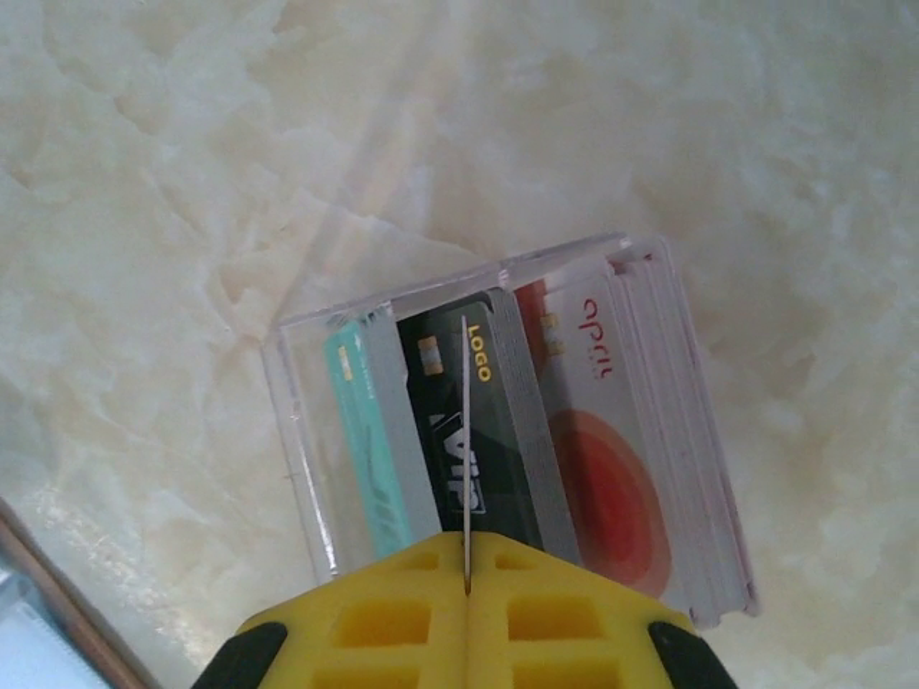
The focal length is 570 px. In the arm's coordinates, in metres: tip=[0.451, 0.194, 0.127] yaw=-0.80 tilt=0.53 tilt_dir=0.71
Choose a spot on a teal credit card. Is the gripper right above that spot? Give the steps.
Teal credit card: pixel (346, 350)
Where the gripper would land: (452, 487)
Offset right in the picture ≈ -0.032 m
Offset up in the picture ≈ 0.041 m
Picture right, in the arm's axes = (cos(yaw), sin(yaw)) = (cos(-0.80), sin(-0.80)) = (0.697, -0.717)
Picture up, in the arm's axes = (-sin(yaw), cos(yaw)) = (0.717, 0.697)
Move = offset right × picture right + offset up × picture up = -0.032 × (0.697, -0.717) + 0.041 × (0.717, 0.697) = (0.007, 0.052) m
New position = tip + move = (0.451, 0.194) + (0.007, 0.052) = (0.458, 0.246) m
Distance to move = √(0.007² + 0.052²) = 0.052 m
Lined up (within 0.02 m)? 0.052 ≥ 0.02, so no
